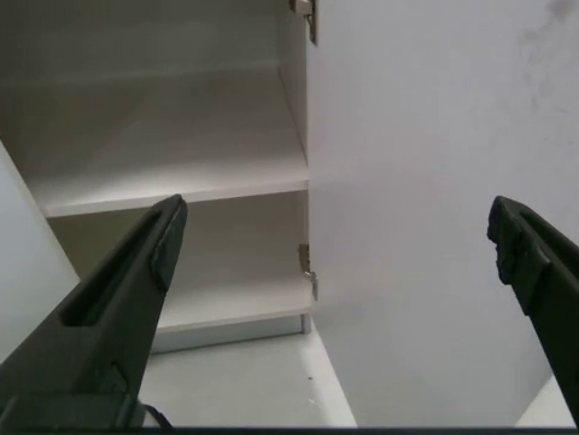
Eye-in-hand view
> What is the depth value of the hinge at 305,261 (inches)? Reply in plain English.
26.7 inches, roughly.
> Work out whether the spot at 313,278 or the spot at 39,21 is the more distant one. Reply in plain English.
The spot at 39,21, it's more distant.
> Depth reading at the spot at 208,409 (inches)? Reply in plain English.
Estimated at 28.5 inches.
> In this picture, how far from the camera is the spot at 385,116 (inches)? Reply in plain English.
Approximately 11.7 inches.
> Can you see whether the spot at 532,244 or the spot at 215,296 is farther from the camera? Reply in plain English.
The spot at 215,296 lies farther out.
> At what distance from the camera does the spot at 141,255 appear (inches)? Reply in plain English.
Maybe 3.8 inches.
